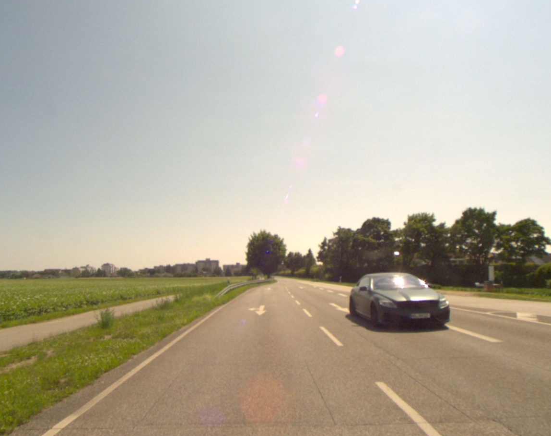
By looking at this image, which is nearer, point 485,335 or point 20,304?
point 485,335

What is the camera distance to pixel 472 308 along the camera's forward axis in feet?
56.2

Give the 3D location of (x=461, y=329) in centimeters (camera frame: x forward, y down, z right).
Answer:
(1140, 296, 487)

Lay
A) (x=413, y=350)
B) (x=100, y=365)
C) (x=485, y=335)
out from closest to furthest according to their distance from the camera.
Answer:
(x=100, y=365)
(x=413, y=350)
(x=485, y=335)

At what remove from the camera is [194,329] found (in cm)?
1281

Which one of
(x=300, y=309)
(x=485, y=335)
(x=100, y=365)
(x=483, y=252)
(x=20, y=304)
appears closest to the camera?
(x=100, y=365)

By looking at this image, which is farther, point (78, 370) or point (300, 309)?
point (300, 309)

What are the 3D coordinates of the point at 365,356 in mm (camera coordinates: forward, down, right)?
(8193, 2682, 1720)

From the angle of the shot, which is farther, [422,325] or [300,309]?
[300,309]

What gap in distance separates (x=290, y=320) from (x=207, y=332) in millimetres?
3498

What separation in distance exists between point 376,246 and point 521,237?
88.1 ft

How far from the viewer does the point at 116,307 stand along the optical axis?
80.0 ft

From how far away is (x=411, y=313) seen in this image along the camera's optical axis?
12.1 meters

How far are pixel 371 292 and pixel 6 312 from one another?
1447cm

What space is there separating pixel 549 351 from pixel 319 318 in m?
7.75

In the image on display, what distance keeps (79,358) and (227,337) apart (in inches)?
149

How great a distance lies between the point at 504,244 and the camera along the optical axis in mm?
79407

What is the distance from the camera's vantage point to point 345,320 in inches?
552

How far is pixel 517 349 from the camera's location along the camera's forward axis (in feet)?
28.1

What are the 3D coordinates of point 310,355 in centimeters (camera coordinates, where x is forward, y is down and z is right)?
(843, 274, 67)

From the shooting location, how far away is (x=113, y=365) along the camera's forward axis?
25.3ft

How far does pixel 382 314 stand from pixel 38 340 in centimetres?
964

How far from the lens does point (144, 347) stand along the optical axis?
9104 mm
